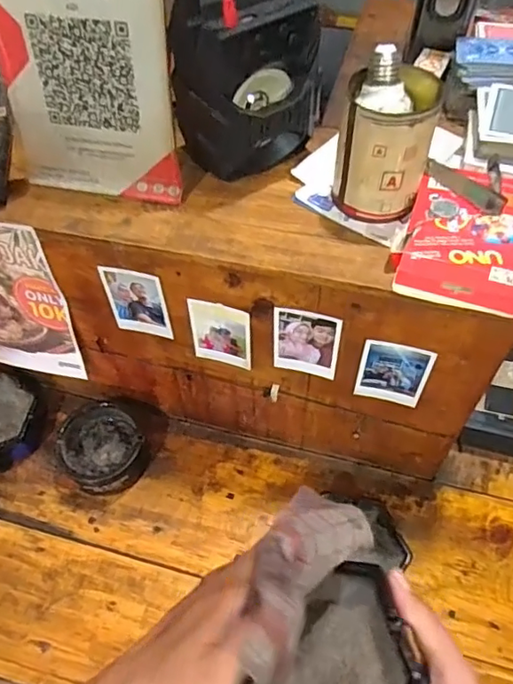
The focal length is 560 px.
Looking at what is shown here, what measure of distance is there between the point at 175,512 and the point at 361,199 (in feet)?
1.316

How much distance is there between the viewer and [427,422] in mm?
567

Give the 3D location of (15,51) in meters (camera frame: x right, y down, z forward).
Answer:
(-0.191, -0.231, 0.444)

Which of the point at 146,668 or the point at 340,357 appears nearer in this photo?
the point at 146,668

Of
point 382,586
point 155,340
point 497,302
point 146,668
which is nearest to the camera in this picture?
point 146,668

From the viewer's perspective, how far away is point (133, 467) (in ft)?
2.184

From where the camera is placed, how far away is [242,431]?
684mm

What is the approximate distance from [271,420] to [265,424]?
0.41 inches

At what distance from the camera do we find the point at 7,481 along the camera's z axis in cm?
66.3

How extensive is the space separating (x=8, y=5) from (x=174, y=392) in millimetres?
399

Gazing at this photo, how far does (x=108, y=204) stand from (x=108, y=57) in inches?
4.76

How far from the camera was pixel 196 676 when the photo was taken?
289 millimetres

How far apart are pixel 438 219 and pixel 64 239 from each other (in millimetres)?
316

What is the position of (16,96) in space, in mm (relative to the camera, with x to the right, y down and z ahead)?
(-202, -207, 471)

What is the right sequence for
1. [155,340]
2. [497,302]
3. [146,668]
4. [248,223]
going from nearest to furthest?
[146,668], [497,302], [248,223], [155,340]

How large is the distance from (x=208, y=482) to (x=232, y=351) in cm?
18.9

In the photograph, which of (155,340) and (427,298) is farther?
(155,340)

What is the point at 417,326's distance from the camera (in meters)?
0.461

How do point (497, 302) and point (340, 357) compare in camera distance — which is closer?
point (497, 302)

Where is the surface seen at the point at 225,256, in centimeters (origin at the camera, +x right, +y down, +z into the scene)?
(-2.6, -7.1, 46.6)

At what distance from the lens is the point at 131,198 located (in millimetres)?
506

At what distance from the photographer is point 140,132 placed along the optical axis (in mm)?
470

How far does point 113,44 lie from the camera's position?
0.426m
